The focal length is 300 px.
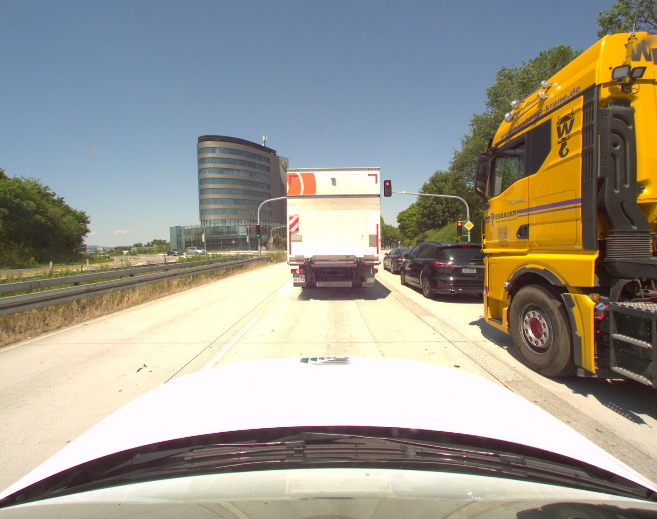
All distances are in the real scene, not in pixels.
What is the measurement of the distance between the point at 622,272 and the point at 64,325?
8.70 m

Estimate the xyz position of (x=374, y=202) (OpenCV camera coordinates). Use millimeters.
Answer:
(1216, -1506, 8015)

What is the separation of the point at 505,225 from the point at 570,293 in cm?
139

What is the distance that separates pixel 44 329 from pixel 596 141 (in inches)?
340

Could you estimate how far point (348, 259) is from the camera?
8.08 meters

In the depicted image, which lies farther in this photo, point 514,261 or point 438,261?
point 438,261

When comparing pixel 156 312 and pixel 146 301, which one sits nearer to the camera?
pixel 156 312

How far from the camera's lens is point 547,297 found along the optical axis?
3.53 meters

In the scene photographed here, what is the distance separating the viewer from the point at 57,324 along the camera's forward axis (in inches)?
235

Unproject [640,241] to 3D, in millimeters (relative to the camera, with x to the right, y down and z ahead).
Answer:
(3074, -181, 3064)

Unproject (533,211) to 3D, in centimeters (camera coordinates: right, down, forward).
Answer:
(251, -59, 376)

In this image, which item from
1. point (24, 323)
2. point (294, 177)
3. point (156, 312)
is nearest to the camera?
point (24, 323)

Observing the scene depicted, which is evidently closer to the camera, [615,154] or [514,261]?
[615,154]

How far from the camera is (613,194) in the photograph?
2.95m

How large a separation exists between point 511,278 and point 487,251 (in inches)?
29.5

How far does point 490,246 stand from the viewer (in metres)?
4.80

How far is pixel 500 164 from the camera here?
4510 mm

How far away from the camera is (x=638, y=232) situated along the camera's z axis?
9.90ft

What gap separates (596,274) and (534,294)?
614mm

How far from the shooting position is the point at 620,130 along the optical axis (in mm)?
2987

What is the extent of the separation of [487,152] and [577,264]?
7.54 feet

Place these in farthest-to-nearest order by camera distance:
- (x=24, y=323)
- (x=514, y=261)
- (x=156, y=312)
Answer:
(x=156, y=312)
(x=24, y=323)
(x=514, y=261)

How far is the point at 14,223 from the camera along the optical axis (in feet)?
89.0
